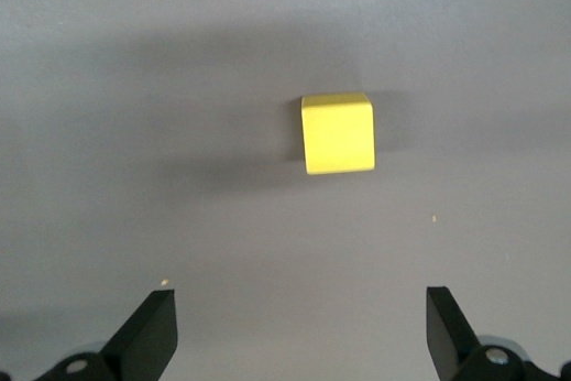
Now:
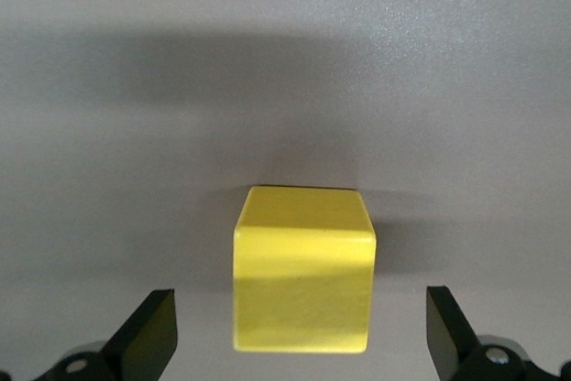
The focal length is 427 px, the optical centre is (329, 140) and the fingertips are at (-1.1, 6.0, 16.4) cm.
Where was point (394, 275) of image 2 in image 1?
[390, 151]
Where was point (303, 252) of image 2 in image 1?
[336, 116]
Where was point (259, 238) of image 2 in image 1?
[313, 111]
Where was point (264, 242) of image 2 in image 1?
[316, 113]
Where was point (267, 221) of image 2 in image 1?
[316, 104]
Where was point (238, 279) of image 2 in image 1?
[305, 134]
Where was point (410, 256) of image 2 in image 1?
[401, 134]
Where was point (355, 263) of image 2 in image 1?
[363, 118]
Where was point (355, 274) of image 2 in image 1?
[364, 124]
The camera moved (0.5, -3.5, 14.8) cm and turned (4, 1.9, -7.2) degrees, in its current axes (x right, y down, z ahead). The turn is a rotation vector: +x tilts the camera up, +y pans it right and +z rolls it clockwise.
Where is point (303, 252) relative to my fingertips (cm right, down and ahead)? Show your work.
Same point in image 1: (336, 116)
Lens distortion: small
Without the rotation = (336, 116) rotated by (-4, -1.9, 7.2) degrees = (323, 146)
Disparity in y = 146 - 252 = -106 px
Pixels from centre = 146 - 140 = 6 px
Depth = (focal length · move down - pixels from centre · move ahead) / disparity = (427 · (-3.5) - 6 · 14.8) / (-106) = (-1494.5 - 88.8) / (-106) = -1583.3 / (-106) = 14.9 cm
Right of the camera = (x - centre x) · depth / focal length = (303 - 329) · 14.9 / 427 = -0.9 cm
Down from the camera = (y - centre y) · depth / focal length = (252 - 140) · 14.9 / 427 = 3.9 cm
Offset = (right, down, depth) - fingertips = (-0.9, 3.9, 14.9) - (-1.1, 6.0, 16.4) = (0.2, -2.1, -1.5) cm
Between the fingers? no
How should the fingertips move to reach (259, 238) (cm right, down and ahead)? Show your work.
Same point in image 1: (313, 111)
Lens distortion: small
Without the rotation = (313, 111) rotated by (-4, -1.9, 7.2) degrees = (301, 138)
Disparity in y = 138 - 238 = -100 px
Pixels from centre = 138 - 140 = -2 px
Depth = (focal length · move down - pixels from centre · move ahead) / disparity = (427 · (-3.5) - (-2) · 14.8) / (-100) = (-1494.5 - (-29.6)) / (-100) = -1464.9 / (-100) = 14.6 cm
Right of the camera = (x - centre x) · depth / focal length = (259 - 329) · 14.6 / 427 = -2.4 cm
Down from the camera = (y - centre y) · depth / focal length = (238 - 140) · 14.6 / 427 = 3.4 cm
Offset = (right, down, depth) - fingertips = (-2.4, 3.4, 14.6) - (-1.1, 6.0, 16.4) = (-1.3, -2.6, -1.8) cm
Between the fingers? no
